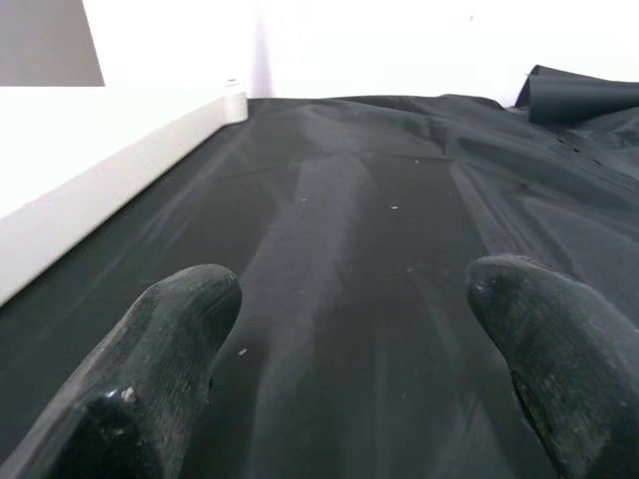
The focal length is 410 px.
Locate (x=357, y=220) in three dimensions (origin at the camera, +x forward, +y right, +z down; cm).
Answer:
(21.2, 2.0, -0.7)

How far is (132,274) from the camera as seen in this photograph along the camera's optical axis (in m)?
0.177

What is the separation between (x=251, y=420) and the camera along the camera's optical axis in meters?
0.107

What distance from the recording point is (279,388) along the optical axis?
11.7 centimetres

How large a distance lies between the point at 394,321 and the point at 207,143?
264 millimetres

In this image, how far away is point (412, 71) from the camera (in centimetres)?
54.4

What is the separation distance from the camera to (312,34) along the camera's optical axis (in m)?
0.546

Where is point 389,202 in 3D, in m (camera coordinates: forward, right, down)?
(0.230, 0.040, -0.018)

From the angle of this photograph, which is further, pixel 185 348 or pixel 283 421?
pixel 283 421

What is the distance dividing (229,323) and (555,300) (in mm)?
70

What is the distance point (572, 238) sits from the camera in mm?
205

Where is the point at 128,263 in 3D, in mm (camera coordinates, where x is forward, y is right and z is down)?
(183, -87, 14)

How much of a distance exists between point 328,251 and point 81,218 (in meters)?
0.119

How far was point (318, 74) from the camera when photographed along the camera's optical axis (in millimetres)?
565

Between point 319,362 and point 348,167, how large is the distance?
0.171m

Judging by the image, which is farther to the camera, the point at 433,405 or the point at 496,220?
the point at 496,220

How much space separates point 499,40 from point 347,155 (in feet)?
1.170

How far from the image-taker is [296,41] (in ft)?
1.813

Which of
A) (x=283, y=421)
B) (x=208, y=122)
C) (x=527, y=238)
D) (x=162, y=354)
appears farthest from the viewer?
(x=208, y=122)

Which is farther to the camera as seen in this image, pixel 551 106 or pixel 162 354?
pixel 551 106

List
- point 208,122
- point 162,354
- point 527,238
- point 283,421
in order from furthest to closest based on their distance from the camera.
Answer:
point 208,122
point 527,238
point 283,421
point 162,354

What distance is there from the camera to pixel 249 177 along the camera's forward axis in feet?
0.898
